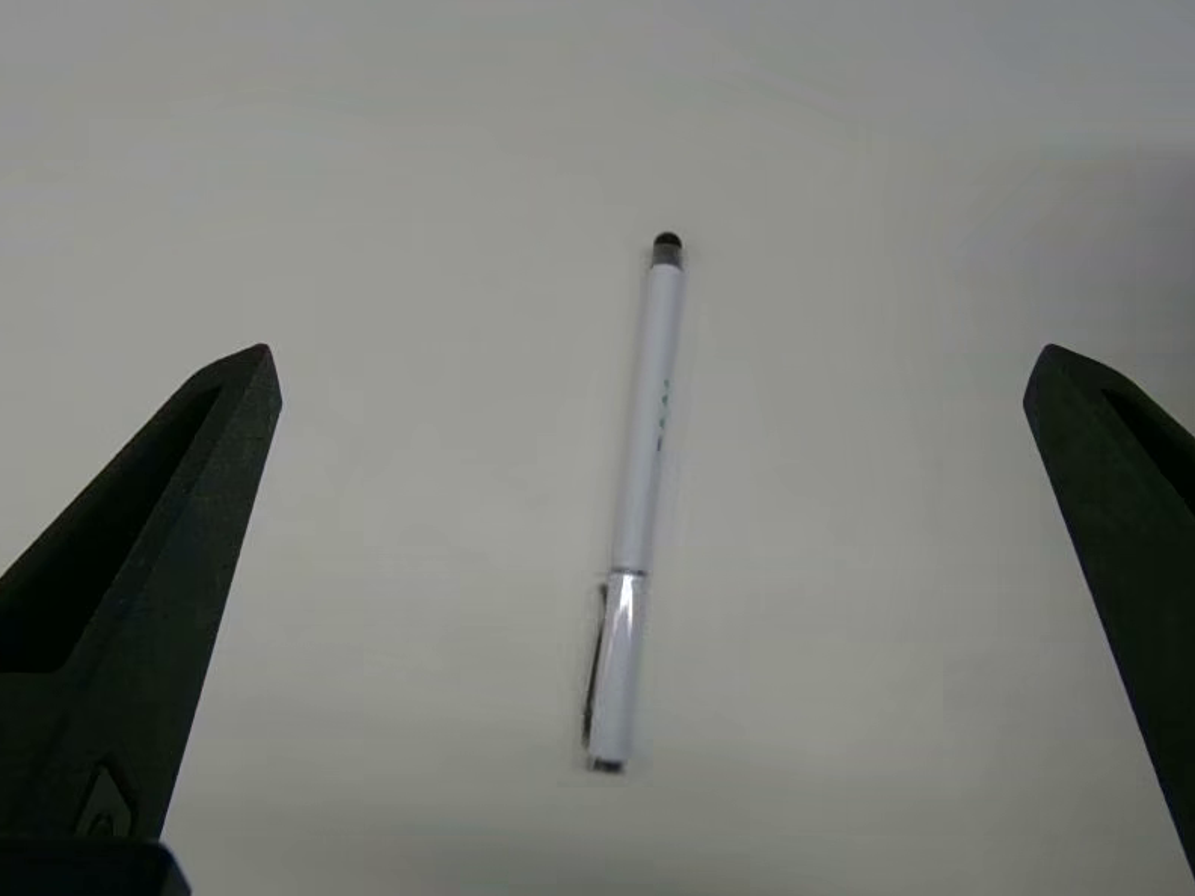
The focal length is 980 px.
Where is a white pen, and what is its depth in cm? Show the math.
Pixel: (613, 672)
Edges: (603, 769), (663, 234)
Size in pixels = √((663 − 603)² + (769 − 234)²) = 538 px
Actual size ≈ 15.5 cm
Depth = focal length × actual size ÷ size in pixels = 980 × 15.5 ÷ 538 = 28.2 cm
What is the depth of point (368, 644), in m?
0.263
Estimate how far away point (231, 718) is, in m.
0.256
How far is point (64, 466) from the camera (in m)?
0.280
